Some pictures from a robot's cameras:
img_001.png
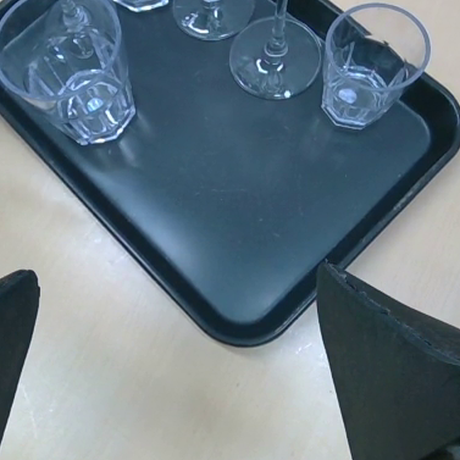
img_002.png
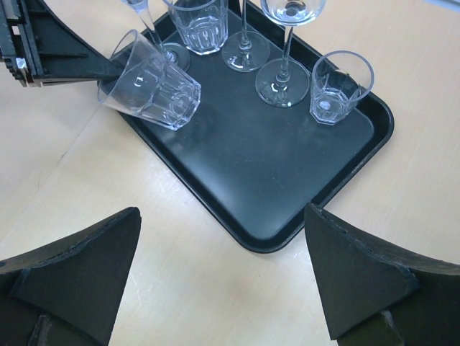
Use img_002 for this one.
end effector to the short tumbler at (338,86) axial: 22.5 centimetres
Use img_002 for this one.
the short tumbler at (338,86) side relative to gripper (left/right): right
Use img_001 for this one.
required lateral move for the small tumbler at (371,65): right
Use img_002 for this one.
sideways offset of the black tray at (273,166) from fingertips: right: 5.8 centimetres
